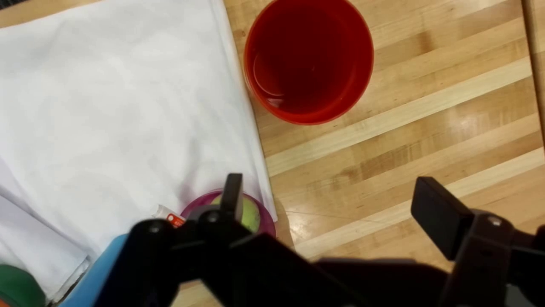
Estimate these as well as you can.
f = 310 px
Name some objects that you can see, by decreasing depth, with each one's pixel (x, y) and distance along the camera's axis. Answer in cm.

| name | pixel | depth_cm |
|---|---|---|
| white cloth | [111, 111] | 36.4 |
| white cloth | [26, 244] | 36.3 |
| red bowl | [306, 62] | 34.9 |
| blue object | [84, 294] | 29.2 |

